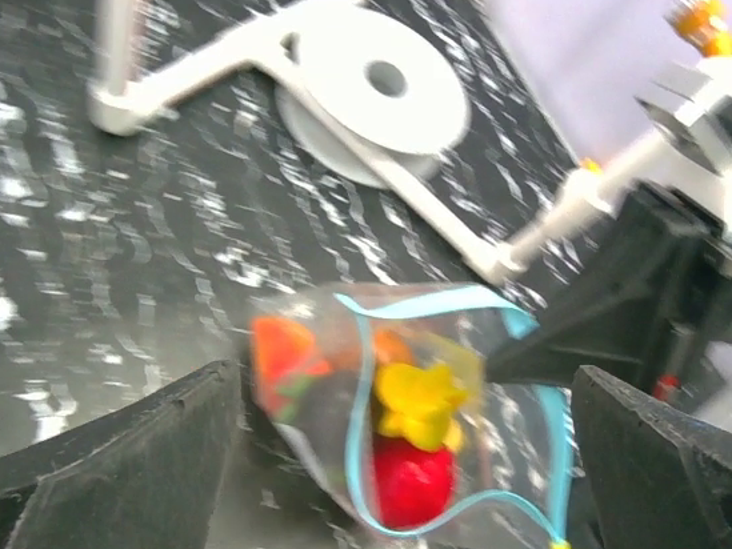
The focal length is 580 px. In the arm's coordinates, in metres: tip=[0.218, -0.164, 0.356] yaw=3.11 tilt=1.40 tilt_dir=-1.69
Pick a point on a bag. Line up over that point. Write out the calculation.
Bag: pixel (418, 409)
Spot straight below the gripper: (198, 532)
Gap right in the picture ≈ 0.110 m
Gap up in the picture ≈ 0.070 m
Picture right, in the arm's axes = (cos(yaw), sin(yaw)) = (cos(3.11), sin(3.11)) = (-1.000, 0.032)
Picture up, in the arm's axes = (-sin(yaw), cos(yaw)) = (-0.032, -1.000)
Move = gap right · picture right + gap up · picture up = 0.110 · (-1.000, 0.032) + 0.070 · (-0.032, -1.000) = (-0.112, -0.066) m
Goal = tip + move = (0.218, -0.164) + (-0.112, -0.066) = (0.106, -0.230) m
Length of the move = √((-0.112)² + (-0.066)²) = 0.130 m
Lined up before the move (within 0.02 m)? 0.130 ≥ 0.02, so no
